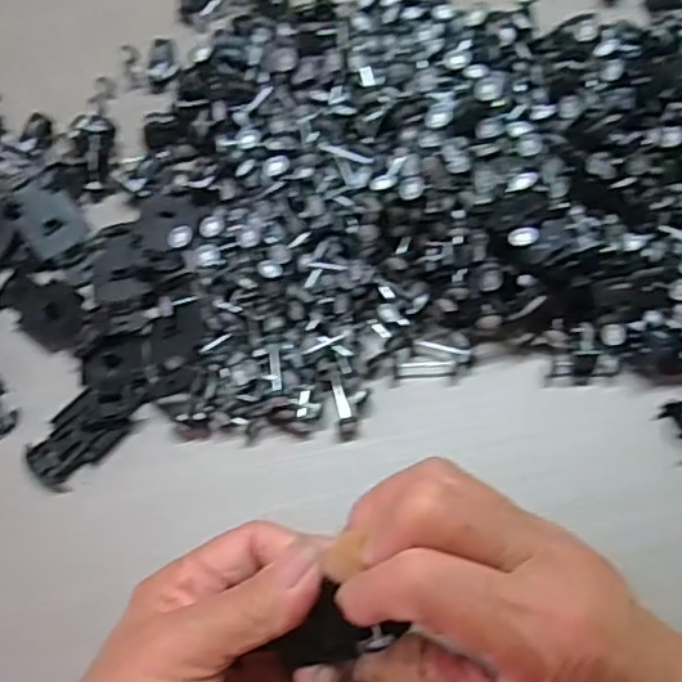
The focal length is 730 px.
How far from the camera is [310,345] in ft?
1.067

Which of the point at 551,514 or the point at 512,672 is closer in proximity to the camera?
the point at 512,672

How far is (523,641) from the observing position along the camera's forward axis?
0.182 m

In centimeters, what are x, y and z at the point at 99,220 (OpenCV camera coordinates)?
(-12.1, -5.9, 37.2)

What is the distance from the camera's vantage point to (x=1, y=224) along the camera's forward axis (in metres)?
0.369

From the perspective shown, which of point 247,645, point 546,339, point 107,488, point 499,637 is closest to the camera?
point 499,637

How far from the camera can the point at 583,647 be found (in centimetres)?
18.3

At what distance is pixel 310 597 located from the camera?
0.221 meters

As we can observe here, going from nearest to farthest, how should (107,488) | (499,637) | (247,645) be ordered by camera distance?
1. (499,637)
2. (247,645)
3. (107,488)

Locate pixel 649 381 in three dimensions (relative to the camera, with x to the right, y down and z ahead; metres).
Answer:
(0.138, 0.020, 0.341)

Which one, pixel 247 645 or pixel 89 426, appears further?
pixel 89 426

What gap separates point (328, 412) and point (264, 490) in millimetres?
46

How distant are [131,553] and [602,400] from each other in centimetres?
22.3

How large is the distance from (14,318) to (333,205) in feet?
0.533

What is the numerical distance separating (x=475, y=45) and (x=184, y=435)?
243 millimetres

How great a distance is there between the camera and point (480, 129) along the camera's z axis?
14.53 inches

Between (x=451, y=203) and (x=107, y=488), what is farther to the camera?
(x=451, y=203)

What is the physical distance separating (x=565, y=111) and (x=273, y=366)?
18.6 cm

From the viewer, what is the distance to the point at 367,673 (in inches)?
8.61

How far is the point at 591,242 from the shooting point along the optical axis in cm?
33.3

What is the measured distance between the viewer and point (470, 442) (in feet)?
1.093

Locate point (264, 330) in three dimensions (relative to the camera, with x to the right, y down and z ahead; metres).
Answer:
(-0.036, -0.004, 0.341)

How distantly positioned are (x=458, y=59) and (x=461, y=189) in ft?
0.259
